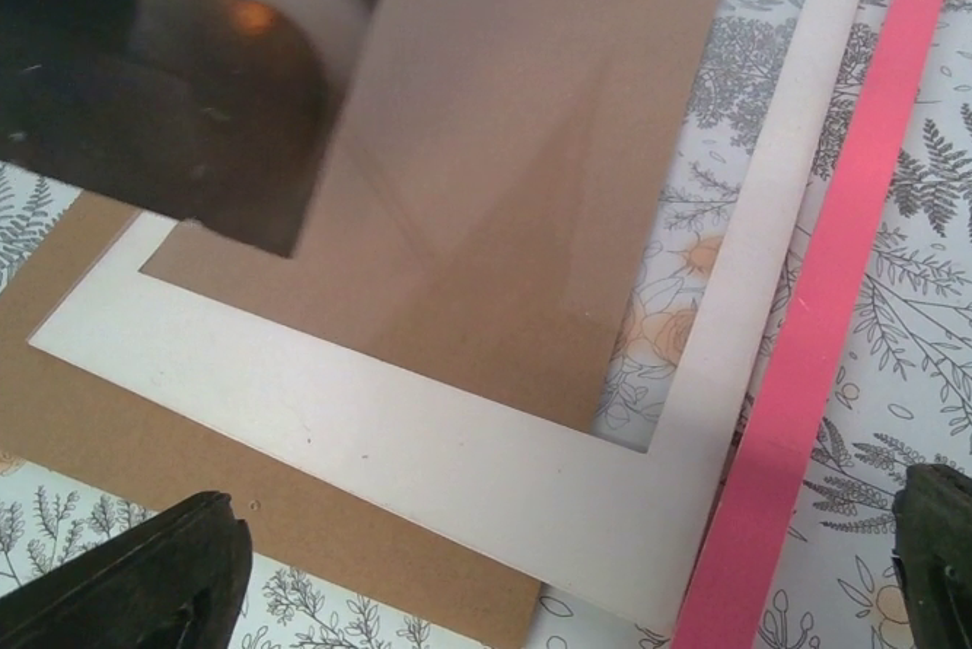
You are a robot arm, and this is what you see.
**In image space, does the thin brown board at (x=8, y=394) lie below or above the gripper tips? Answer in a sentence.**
In the picture, the thin brown board at (x=8, y=394) is above the gripper tips.

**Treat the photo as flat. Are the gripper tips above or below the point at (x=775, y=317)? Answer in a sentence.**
The gripper tips appear below the point at (x=775, y=317) in the photo.

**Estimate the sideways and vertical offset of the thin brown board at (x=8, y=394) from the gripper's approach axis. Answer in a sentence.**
To line the gripper up with the thin brown board at (x=8, y=394) in its own frame, it should move 0.242 meters left and 0.084 meters down.

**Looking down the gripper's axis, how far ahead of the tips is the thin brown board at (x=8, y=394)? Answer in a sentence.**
The forward distance from the fingertips along the gripper's axis to the thin brown board at (x=8, y=394) is 0.156 meters.

